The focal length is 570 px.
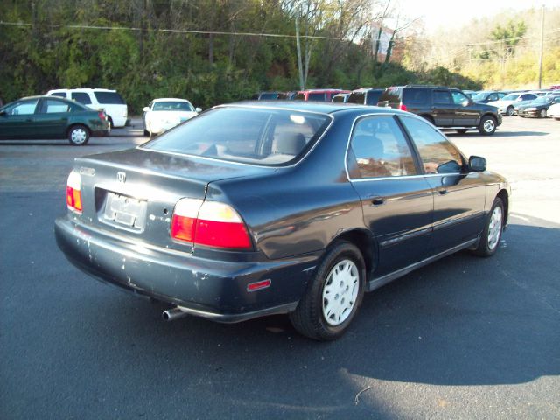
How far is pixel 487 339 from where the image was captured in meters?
3.98

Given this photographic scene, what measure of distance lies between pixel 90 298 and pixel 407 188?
2643mm

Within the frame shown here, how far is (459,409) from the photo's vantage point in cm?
312

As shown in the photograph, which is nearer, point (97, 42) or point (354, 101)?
point (354, 101)

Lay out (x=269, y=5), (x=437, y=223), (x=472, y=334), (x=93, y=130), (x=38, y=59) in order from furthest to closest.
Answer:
(x=269, y=5) > (x=38, y=59) > (x=93, y=130) > (x=437, y=223) > (x=472, y=334)

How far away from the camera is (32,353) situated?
3541mm

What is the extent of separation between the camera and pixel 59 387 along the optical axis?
3152mm

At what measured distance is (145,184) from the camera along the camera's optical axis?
3.47 meters

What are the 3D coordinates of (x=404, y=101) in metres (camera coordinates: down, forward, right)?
(-3.97, 20.62, 4.55)

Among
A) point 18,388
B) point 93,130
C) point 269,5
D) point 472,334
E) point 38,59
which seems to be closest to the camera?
point 18,388

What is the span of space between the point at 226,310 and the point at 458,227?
281 centimetres

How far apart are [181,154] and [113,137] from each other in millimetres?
18082

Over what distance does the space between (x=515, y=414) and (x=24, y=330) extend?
3.14m

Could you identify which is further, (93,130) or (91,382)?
(93,130)

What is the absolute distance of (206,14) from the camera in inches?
1455

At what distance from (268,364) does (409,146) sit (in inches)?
88.5

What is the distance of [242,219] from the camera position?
3.19m

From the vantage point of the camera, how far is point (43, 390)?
312 cm

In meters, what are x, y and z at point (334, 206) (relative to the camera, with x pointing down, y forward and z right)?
(-0.02, 3.72, 0.36)

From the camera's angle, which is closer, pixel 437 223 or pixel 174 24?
pixel 437 223

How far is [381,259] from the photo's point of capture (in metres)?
4.22

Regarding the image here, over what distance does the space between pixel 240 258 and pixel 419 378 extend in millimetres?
1319

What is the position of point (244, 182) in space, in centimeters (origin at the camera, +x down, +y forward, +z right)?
(-16, 334, -21)
